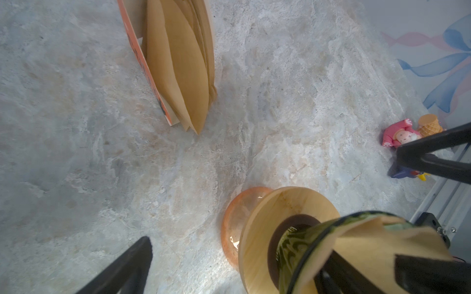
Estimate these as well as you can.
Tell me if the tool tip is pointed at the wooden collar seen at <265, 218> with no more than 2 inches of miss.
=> yes
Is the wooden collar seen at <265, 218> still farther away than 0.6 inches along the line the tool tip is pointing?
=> yes
